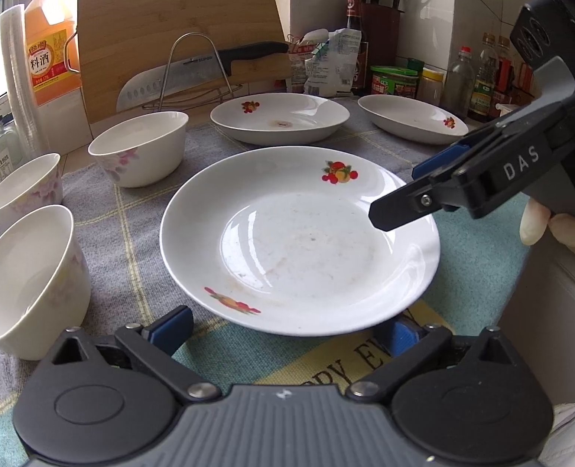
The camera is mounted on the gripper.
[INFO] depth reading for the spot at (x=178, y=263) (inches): 6.0
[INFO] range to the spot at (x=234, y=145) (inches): 13.1
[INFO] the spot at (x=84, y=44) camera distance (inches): 10.1
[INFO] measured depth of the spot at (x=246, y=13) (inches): 14.7
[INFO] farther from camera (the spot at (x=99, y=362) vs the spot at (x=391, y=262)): spot at (x=391, y=262)
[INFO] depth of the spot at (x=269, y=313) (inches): 5.7
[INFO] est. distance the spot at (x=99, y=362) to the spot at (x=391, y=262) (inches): 6.4
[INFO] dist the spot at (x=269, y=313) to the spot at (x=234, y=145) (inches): 9.8
